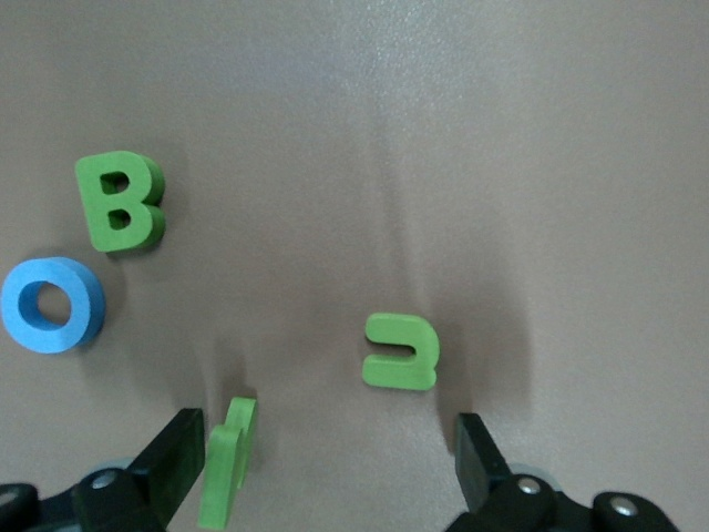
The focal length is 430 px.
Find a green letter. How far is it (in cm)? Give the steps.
Position in the image: (124, 218)
Edges: (115, 152), (134, 247)
Span in pixels = sqrt((134 - 115)^2 + (247 - 152)^2) = 97 px
Real span ≈ 3.1 cm
Depth = focal length * real span / span in pixels = 430 * 3.1 / 97 = 13.7 cm
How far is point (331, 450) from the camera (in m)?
0.15
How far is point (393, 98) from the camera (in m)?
0.14
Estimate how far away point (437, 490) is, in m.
0.15
